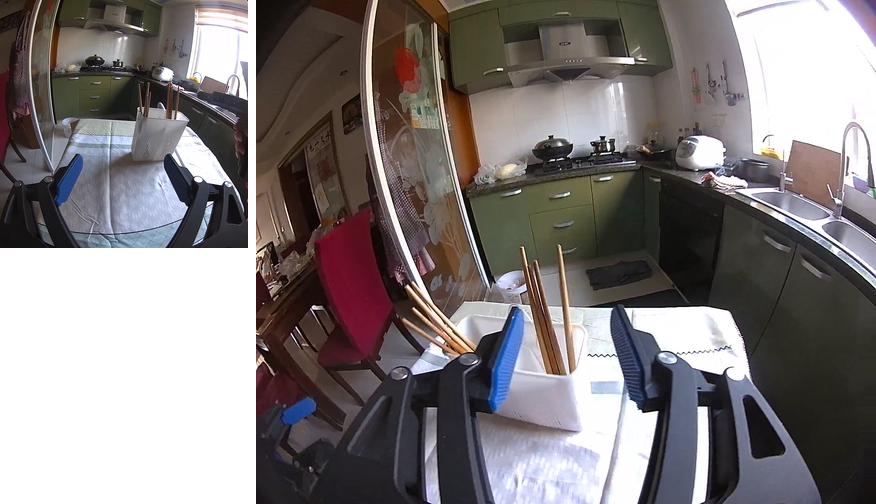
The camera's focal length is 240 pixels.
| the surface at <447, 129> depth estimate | 126 cm |
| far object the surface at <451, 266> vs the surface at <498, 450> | The surface at <451, 266> |
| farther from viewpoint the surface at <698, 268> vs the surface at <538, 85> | The surface at <538, 85> |
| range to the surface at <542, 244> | 180 cm |
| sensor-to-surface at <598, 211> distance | 172 cm |
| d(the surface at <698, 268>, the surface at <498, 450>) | 121 cm |
